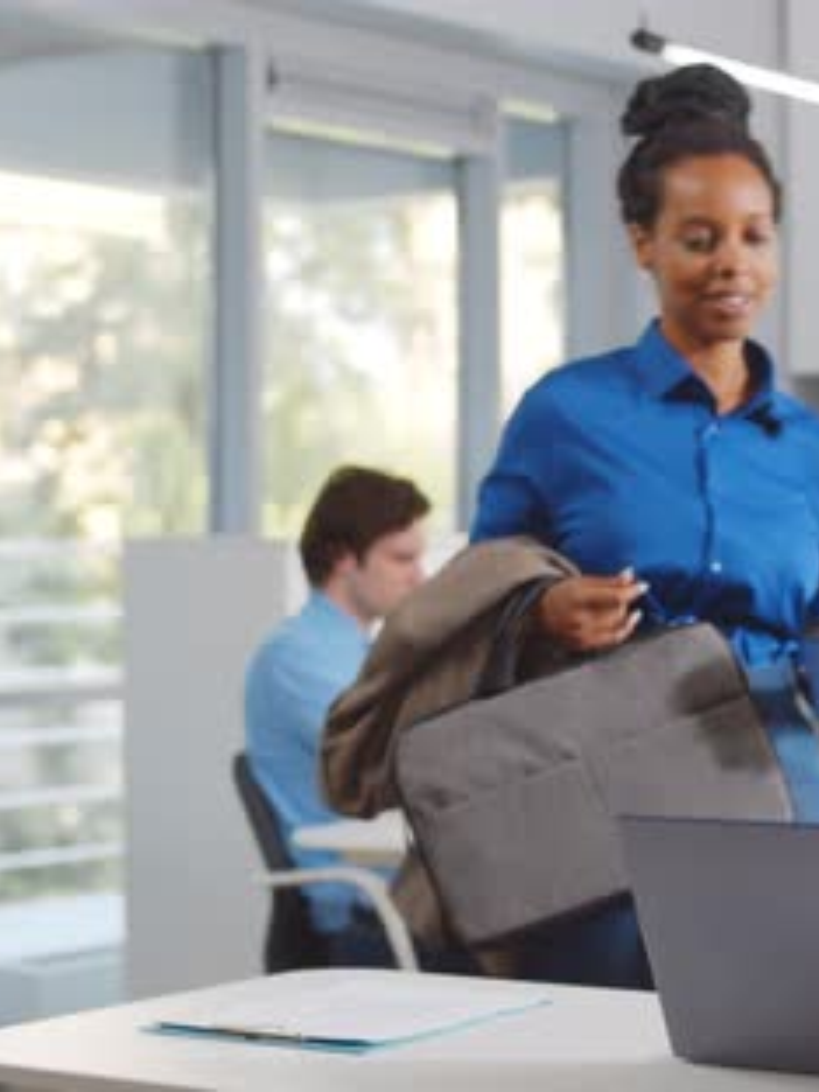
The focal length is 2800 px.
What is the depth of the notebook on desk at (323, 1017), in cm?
255.9
